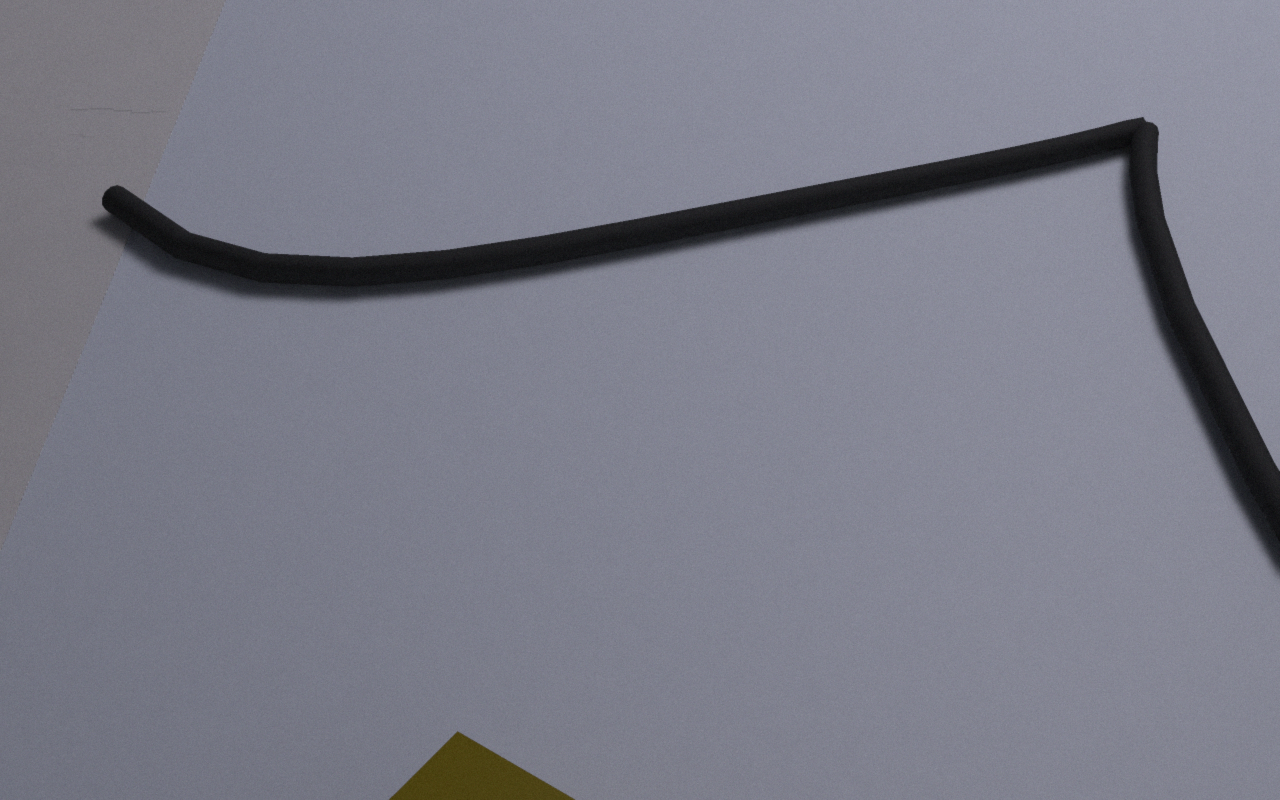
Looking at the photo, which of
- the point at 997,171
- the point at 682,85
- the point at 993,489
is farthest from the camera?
the point at 682,85

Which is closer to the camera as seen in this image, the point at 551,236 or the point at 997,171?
the point at 551,236

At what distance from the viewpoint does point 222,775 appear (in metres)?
0.207

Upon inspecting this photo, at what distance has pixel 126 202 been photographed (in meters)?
0.296

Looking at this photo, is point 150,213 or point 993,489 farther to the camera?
point 150,213

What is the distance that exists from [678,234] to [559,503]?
0.229 feet

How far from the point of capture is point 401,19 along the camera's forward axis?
1.195 feet

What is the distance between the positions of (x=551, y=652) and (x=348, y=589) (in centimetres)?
3.0

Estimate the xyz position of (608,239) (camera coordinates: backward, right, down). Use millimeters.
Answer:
(-293, -5, -27)

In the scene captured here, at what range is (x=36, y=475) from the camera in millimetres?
248

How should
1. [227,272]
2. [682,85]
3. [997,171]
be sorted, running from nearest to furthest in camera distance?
1. [227,272]
2. [997,171]
3. [682,85]

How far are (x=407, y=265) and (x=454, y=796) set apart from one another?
119 millimetres

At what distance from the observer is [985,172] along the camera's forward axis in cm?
31.7

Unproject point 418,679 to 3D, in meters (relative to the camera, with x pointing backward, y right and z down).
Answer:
(-0.220, -0.028, 0.036)

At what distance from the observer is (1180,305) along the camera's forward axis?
282mm

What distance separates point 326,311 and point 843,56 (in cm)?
13.4

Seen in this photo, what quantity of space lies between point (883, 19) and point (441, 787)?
23.4 cm

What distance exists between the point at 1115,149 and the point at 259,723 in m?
0.200

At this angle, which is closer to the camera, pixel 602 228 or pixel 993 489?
pixel 993 489

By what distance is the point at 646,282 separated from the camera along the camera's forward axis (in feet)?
0.954

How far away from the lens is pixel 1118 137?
327 mm

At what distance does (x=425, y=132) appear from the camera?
32.8 cm

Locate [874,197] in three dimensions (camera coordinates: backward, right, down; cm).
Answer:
(-31.0, 4.2, -3.7)
